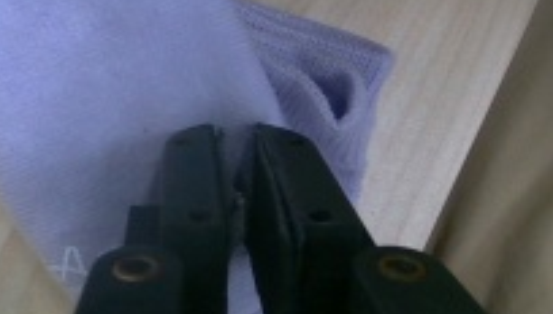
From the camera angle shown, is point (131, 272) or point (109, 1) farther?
point (109, 1)

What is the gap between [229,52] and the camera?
0.098 meters

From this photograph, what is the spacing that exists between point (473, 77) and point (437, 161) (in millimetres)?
24

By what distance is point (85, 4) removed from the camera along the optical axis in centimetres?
8.9

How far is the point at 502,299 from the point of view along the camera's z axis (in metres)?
0.273

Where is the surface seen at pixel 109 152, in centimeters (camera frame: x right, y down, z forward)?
(-2.7, -0.1, 9.3)

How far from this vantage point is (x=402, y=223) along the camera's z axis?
14.8 cm

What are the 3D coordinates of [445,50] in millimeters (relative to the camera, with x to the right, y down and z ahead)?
(42, -27, 156)

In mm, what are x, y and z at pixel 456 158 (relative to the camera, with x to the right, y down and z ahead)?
(44, 0, 156)

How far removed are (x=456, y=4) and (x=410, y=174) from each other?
0.151 feet

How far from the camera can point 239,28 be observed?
99mm

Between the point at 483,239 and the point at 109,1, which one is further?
the point at 483,239

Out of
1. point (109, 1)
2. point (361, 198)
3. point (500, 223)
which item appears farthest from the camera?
point (500, 223)

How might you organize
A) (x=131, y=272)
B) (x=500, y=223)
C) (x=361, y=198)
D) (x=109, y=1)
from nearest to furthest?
(x=131, y=272)
(x=109, y=1)
(x=361, y=198)
(x=500, y=223)

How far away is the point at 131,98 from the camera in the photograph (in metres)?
0.094

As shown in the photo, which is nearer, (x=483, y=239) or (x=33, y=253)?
(x=33, y=253)

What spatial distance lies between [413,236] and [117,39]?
8.9 cm

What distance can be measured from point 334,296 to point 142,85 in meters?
0.045

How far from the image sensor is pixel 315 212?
77 mm

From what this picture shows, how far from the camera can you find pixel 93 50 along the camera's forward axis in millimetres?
91

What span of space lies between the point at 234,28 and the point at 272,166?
0.026m

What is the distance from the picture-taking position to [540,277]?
0.269m
